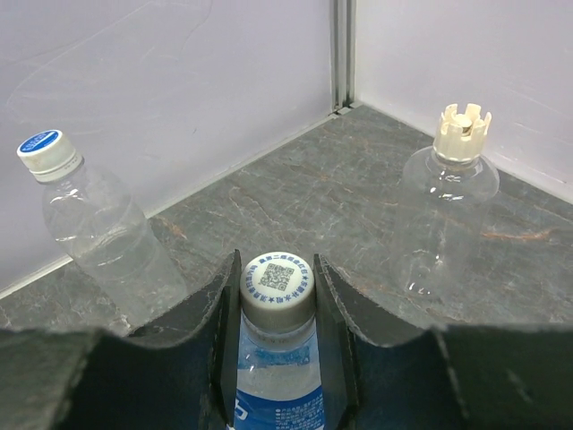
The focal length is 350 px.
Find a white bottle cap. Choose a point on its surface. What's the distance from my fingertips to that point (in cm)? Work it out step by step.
Where the fingertips would meet: pixel (280, 264), depth: about 14.9 cm
White bottle cap: pixel (277, 281), depth: about 12.4 cm
Forward = object depth - fingertip depth = 12.4 - 14.9 = -2.5 cm
Right of the fingertips: about -0.1 cm
Down from the fingertips: about 0.2 cm
Distance = sqrt(forward^2 + right^2 + down^2) = sqrt((-2.5)^2 + (-0.1)^2 + 0.2^2) = 2.5 cm
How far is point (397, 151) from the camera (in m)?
0.506
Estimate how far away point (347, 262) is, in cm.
38.5
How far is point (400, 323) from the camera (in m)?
0.079
